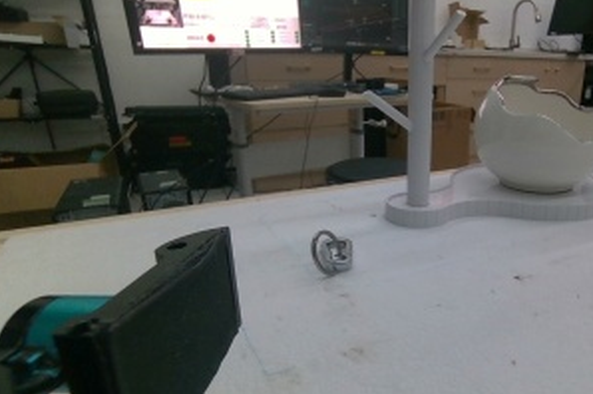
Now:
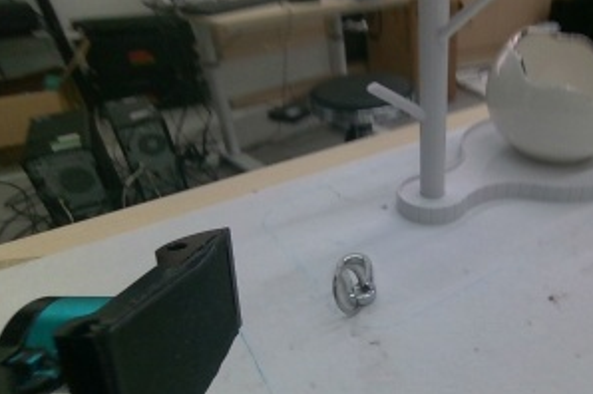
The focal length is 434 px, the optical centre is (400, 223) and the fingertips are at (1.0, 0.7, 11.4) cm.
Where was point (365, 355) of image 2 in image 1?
[333, 302]
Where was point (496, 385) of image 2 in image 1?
[453, 328]
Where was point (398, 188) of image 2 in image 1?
[388, 199]
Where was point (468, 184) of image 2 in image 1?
[452, 199]
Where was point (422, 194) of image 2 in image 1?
[408, 203]
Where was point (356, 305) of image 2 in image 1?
[332, 268]
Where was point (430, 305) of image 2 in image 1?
[402, 275]
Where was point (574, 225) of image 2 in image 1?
[547, 235]
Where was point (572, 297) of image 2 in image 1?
[537, 278]
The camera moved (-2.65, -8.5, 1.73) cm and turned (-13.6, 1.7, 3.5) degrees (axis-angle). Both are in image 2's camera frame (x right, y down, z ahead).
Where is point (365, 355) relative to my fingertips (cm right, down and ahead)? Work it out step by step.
In image 1: (333, 302)
Lens distortion: small
Without the rotation = (333, 302) rotated by (13.6, -1.7, -3.5) degrees = (323, 203)
Shift in y = 203 - 355 = -152 px
Pixels from centre = 203 - 223 = -20 px
Depth = (focal length × move down - pixels from centre × move ahead) / shift = (434 × (-8.5) - (-20) × 1.73) / (-152) = (-3689 - (-34.6)) / (-152) = -3654.4 / (-152) = 24.0 cm
Right of the camera = (x - centre x) × depth / focal length = (365 - 400) × 24.0 / 434 = -1.9 cm
Down from the camera = (y - centre y) × depth / focal length = (355 - 223) × 24.0 / 434 = 7.3 cm
Offset = (right, down, depth) - fingertips = (-1.9, 7.3, 24.0) - (1.0, 0.7, 11.4) = (-2.9, 6.6, 12.6) cm
Between the fingers? no
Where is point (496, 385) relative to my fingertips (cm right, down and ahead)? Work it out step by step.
In image 1: (453, 328)
Lens distortion: small
Without the rotation = (453, 328) rotated by (13.6, -1.7, -3.5) degrees = (442, 220)
Shift in y = 220 - 385 = -165 px
Pixels from centre = 220 - 223 = -3 px
Depth = (focal length × move down - pixels from centre × move ahead) / shift = (434 × (-8.5) - (-3) × 1.73) / (-165) = (-3689 - (-5.19)) / (-165) = -3683.81 / (-165) = 22.3 cm
Right of the camera = (x - centre x) × depth / focal length = (496 - 400) × 22.3 / 434 = 4.9 cm
Down from the camera = (y - centre y) × depth / focal length = (385 - 223) × 22.3 / 434 = 8.3 cm
Offset = (right, down, depth) - fingertips = (4.9, 8.3, 22.3) - (1.0, 0.7, 11.4) = (3.9, 7.6, 10.9) cm
Between the fingers? no
